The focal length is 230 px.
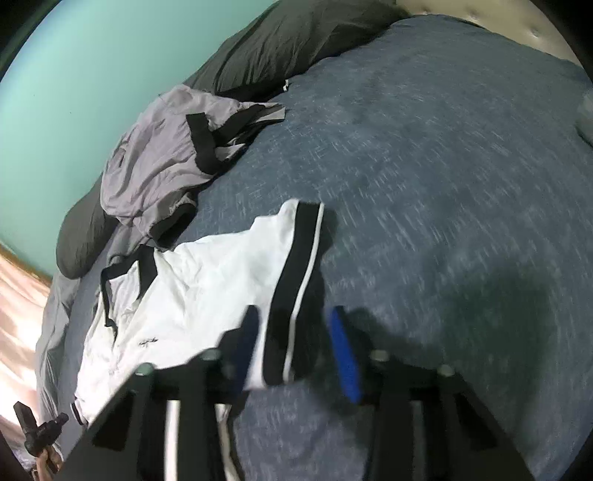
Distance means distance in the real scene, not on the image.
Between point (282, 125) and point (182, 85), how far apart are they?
32.9 cm

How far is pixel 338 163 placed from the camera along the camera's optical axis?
20.3cm

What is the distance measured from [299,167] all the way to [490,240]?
0.634ft

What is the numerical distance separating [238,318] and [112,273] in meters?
0.397

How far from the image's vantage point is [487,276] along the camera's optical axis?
9.3cm

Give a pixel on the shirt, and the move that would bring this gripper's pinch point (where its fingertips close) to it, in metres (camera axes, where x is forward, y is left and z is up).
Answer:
[208,289], offset (0.064, 0.080, 0.004)

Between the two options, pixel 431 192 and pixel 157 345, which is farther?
pixel 157 345

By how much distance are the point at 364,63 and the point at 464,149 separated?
1.096 feet

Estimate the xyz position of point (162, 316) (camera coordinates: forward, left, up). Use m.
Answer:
(0.217, 0.148, -0.071)

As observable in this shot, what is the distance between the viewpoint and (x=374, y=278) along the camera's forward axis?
13.0 centimetres

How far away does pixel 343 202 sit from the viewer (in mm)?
174

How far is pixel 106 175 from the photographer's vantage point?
472mm

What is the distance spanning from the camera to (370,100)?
0.778 ft

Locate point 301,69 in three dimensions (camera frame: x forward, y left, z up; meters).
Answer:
(0.440, -0.015, 0.469)

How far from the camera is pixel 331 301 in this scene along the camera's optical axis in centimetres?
13.8

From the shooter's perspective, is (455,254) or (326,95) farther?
(326,95)

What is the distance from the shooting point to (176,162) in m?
0.350

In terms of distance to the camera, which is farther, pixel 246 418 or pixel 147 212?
pixel 147 212
